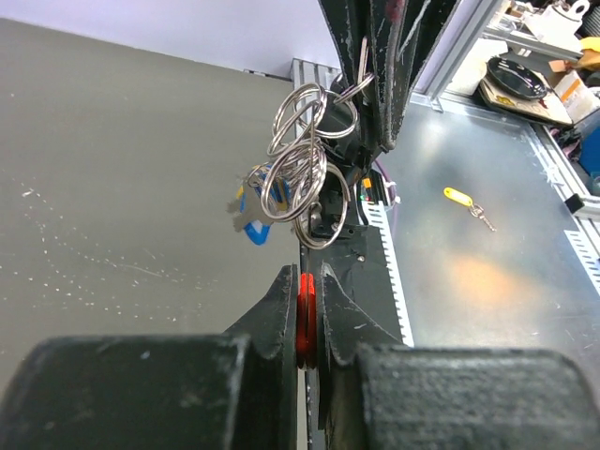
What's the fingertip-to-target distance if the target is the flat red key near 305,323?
0.057 meters from the fingertips.

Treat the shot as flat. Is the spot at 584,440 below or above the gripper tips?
In the shot, the spot at 584,440 is below the gripper tips.

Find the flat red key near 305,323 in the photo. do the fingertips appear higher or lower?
In the photo, the fingertips appear higher than the flat red key near 305,323.

